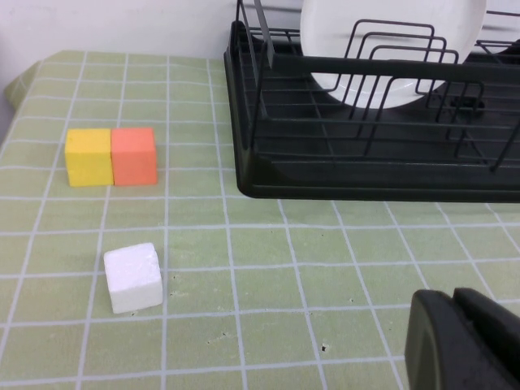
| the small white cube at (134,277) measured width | 33 mm |
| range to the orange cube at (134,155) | 411 mm |
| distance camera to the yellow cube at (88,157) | 405 mm |
